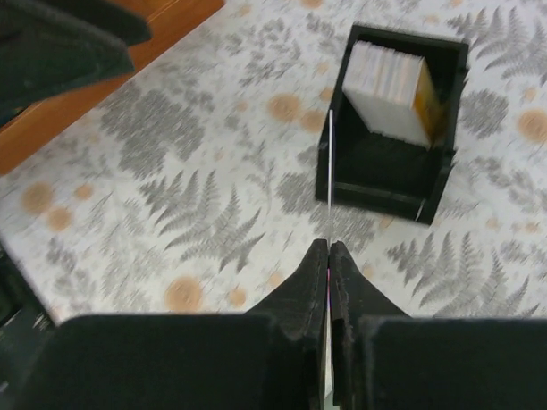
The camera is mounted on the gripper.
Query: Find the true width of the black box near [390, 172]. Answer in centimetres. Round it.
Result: About 11 cm
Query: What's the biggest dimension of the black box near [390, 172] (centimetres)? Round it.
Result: About 18 cm
